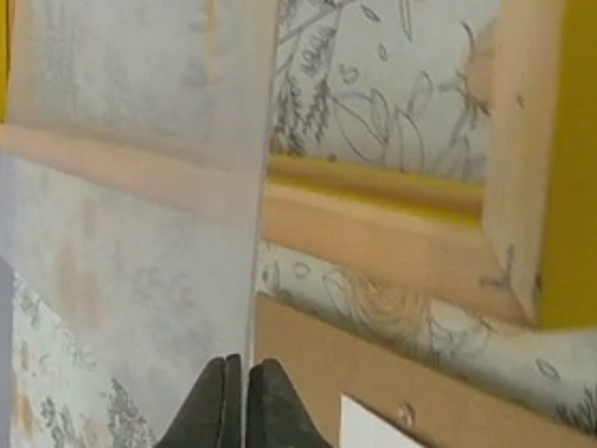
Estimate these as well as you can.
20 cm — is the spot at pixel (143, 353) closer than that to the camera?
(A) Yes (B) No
(B) No
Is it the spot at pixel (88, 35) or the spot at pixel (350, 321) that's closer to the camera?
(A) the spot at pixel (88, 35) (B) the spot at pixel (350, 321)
(B) the spot at pixel (350, 321)
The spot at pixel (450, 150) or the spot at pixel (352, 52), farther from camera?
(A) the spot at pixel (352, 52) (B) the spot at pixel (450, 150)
(A) the spot at pixel (352, 52)
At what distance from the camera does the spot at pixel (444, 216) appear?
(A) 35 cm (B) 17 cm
(B) 17 cm
